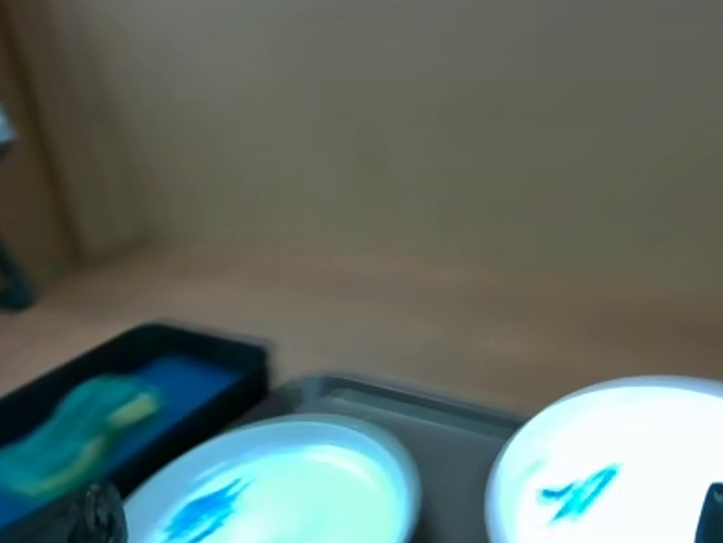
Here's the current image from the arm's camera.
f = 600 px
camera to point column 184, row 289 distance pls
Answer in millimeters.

808 mm

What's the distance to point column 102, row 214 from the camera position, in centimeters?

106.0 cm

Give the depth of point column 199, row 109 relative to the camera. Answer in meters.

0.896 m

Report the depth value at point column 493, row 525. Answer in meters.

0.305 m

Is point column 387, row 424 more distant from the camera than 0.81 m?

nope

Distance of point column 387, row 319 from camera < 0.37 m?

nope

